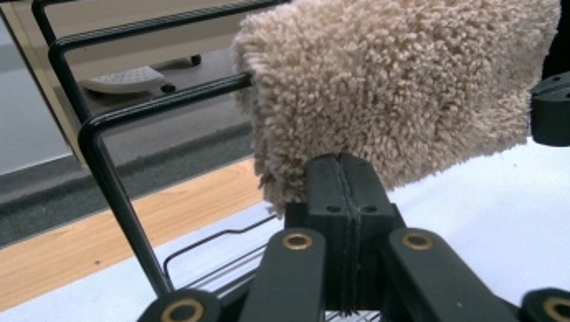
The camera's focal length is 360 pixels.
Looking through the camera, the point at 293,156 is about 4.3 in away.
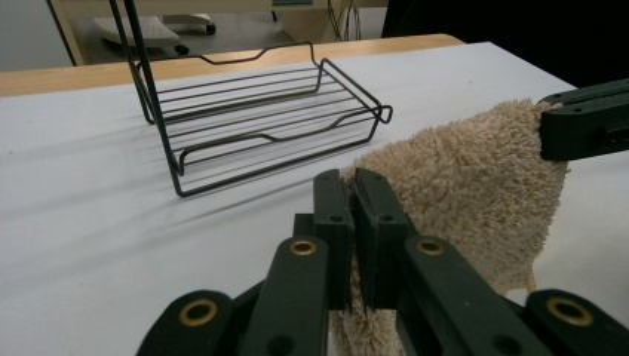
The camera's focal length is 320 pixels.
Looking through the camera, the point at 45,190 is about 9.5 in away.
